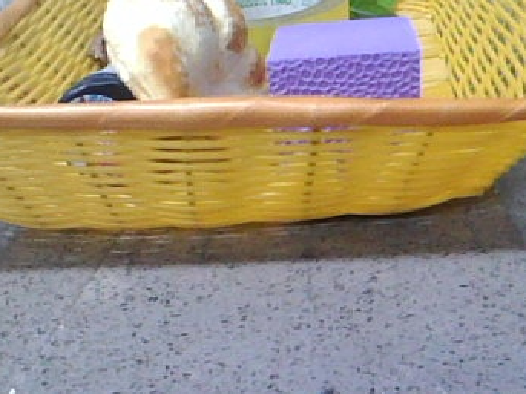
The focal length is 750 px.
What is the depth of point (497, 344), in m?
0.25
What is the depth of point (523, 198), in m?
0.33
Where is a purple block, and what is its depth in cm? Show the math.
Location: (345, 59)
Edge pixels: (269, 57), (422, 57)
Span in pixels = 422 − 269 = 153 px
Real span ≈ 5.9 cm
Distance = focal length × real span / span in pixels = 750 × 5.9 / 153 = 28.9 cm
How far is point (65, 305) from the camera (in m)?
0.28
